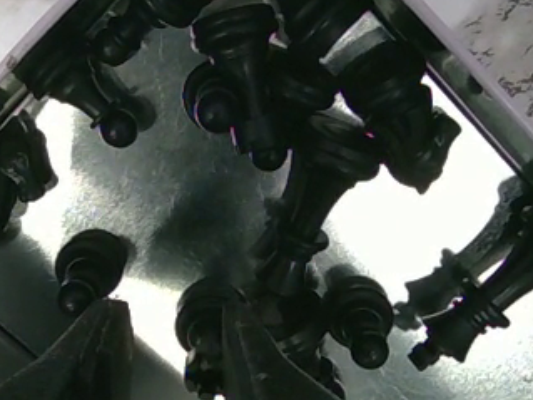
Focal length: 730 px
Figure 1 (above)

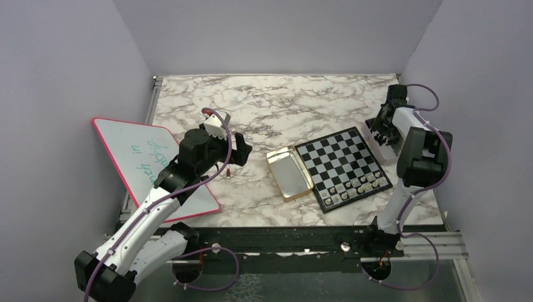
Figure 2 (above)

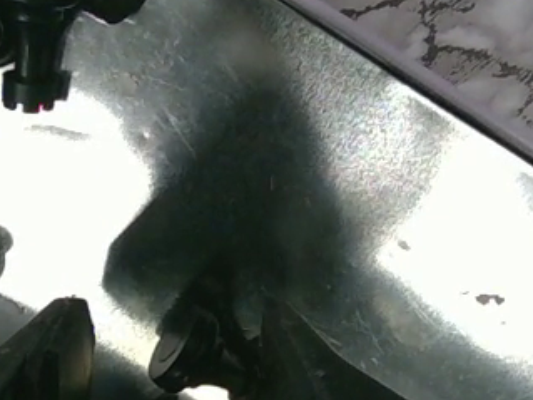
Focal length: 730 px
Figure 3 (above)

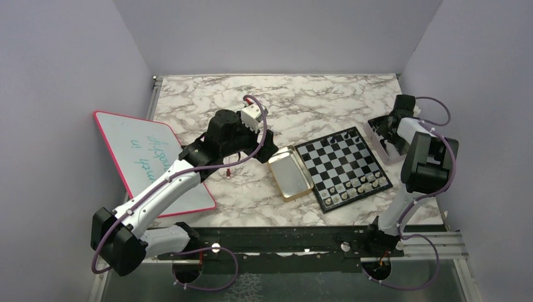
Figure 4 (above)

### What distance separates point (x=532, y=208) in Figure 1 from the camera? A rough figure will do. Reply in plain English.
The image puts point (x=532, y=208) in Figure 1 at a depth of 16 cm.

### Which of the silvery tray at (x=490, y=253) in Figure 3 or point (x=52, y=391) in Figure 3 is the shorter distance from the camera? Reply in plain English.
Between the silvery tray at (x=490, y=253) in Figure 3 and point (x=52, y=391) in Figure 3, the one closer to the camera is point (x=52, y=391) in Figure 3.

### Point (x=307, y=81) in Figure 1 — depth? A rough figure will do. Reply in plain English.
Point (x=307, y=81) in Figure 1 has a depth from the camera of 15 cm.

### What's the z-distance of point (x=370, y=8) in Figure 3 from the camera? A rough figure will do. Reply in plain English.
Point (x=370, y=8) in Figure 3 lies at roughly 15 cm from the camera.

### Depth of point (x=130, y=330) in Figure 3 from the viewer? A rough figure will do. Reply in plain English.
The z-distance from the camera to point (x=130, y=330) in Figure 3 is 17 cm.

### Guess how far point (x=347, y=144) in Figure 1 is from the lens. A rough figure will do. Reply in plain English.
The estimated depth of point (x=347, y=144) in Figure 1 from the camera is 15 cm.

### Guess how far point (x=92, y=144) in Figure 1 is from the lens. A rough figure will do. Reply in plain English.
Looking through the camera, point (x=92, y=144) in Figure 1 is about 16 cm away.

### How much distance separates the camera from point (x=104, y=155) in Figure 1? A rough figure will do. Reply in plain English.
From the lens, point (x=104, y=155) in Figure 1 is about 16 cm away.

